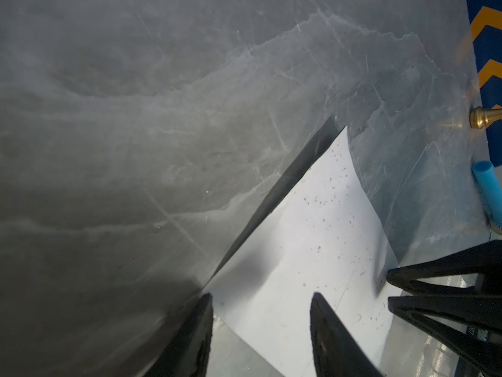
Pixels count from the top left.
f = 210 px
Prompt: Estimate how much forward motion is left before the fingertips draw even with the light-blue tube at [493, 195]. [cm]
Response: About 22.1 cm.

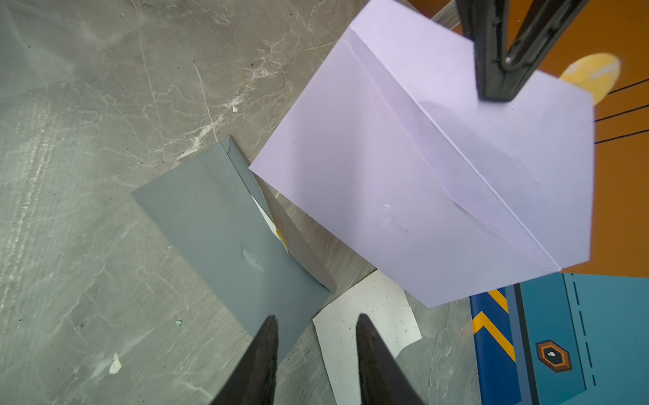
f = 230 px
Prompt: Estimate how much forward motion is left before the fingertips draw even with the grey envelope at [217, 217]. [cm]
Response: About 14.1 cm.

